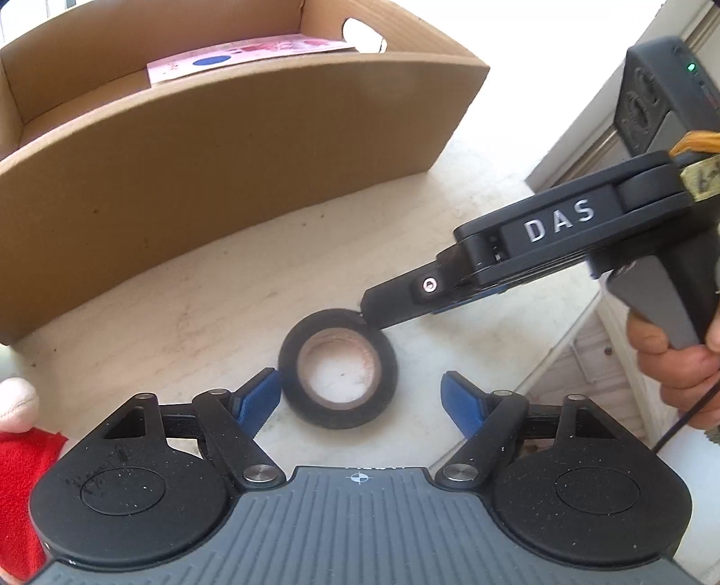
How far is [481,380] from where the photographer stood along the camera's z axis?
20.5 cm

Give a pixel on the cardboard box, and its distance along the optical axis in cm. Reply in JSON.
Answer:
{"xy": [216, 149], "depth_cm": 13.1}

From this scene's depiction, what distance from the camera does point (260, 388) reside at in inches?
4.54

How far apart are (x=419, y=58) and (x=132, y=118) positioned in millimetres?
139

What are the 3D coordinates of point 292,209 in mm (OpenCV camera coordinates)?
(-49, -58, 218)

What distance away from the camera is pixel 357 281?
0.691 ft

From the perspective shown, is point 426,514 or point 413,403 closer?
point 426,514

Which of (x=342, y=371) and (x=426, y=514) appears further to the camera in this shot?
(x=342, y=371)

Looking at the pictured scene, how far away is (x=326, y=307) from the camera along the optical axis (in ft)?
0.652

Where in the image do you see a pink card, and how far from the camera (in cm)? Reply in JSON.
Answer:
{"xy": [243, 56], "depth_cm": 22.9}

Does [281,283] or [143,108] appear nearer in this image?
[143,108]

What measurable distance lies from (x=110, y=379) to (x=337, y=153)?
190 millimetres

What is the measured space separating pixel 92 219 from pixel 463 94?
0.741 ft

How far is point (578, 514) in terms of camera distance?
0.040 m

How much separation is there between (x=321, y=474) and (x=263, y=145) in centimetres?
14.4

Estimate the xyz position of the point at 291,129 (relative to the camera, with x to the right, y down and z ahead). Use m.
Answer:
(-0.035, -0.081, 0.147)

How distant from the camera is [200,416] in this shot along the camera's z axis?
8.1 centimetres

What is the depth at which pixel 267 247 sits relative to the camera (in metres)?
0.206

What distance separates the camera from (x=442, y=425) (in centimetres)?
18.6
